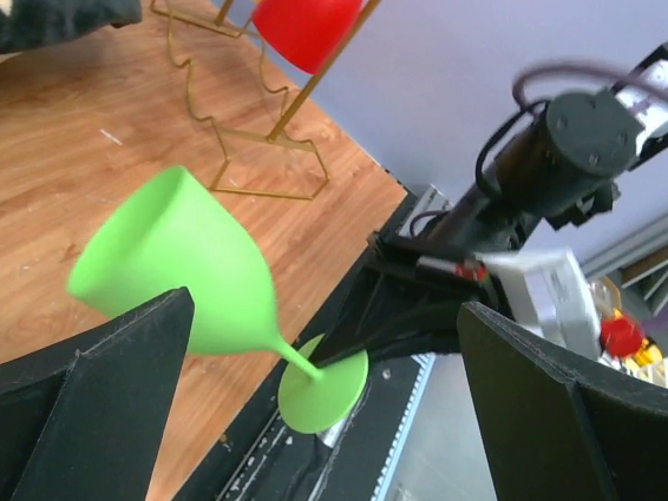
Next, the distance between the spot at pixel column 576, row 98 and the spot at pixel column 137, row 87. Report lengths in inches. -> Roughly 19.4 in.
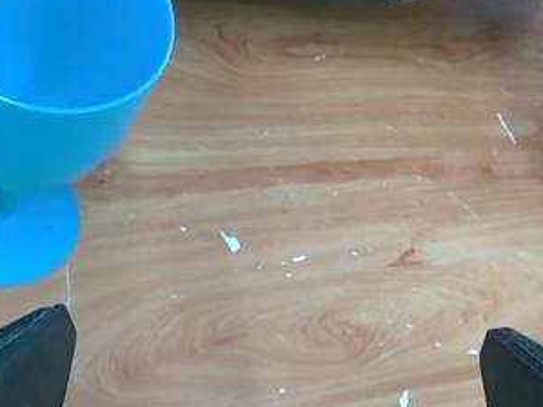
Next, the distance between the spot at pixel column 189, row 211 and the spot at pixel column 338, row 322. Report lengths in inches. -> Roughly 4.2 in.
